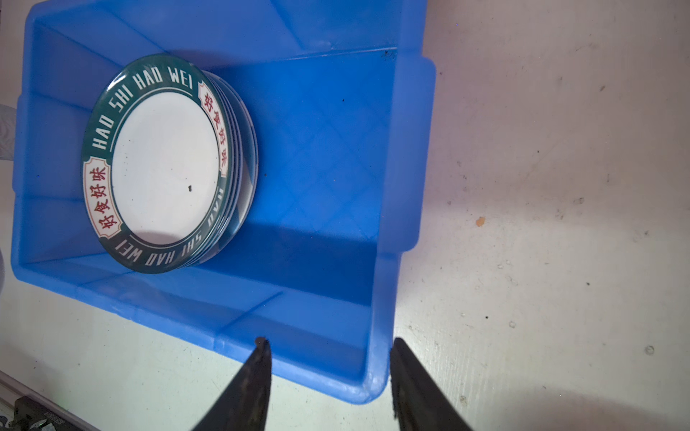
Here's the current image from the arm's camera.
In the camera on the hand, the plastic bin @ (336, 149) is how much up or down from the gripper center line? Use a full sentence.

Relative to where the jaws point in the wrist view, the plastic bin @ (336, 149) is 3.6 cm up.

How far sideways must you move the gripper to be aligned with the plastic bin @ (336, 149)? Use a full sentence.

The side-to-side move that centers the gripper on the plastic bin @ (336, 149) is 0.7 cm right.

What forward advance puts the fingertips level with the plastic bin @ (336, 149)? Use a full sentence.

The gripper's remaining advance to be level with the plastic bin @ (336, 149) is 16.7 cm.

